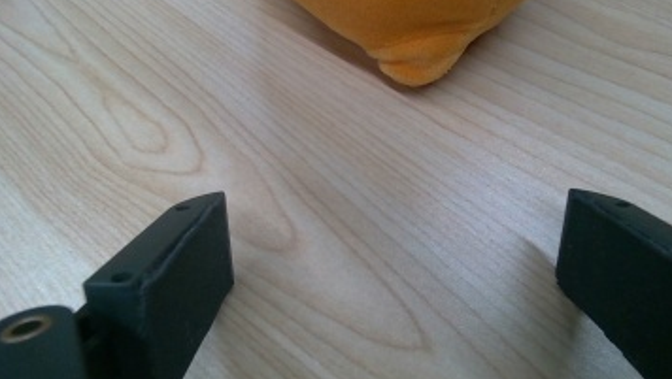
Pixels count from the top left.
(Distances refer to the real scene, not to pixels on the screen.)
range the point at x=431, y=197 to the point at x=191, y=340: 6.9 cm
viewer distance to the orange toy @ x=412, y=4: 10.1 cm
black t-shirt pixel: not in view
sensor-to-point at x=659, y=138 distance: 11.7 cm
